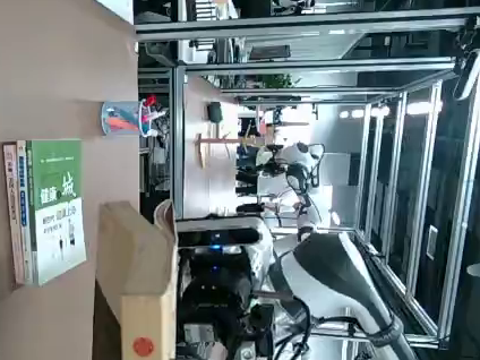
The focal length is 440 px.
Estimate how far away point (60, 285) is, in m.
0.88
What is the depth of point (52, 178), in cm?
74.3
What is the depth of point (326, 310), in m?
0.53
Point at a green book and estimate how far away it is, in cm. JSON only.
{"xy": [54, 160], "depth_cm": 74.8}
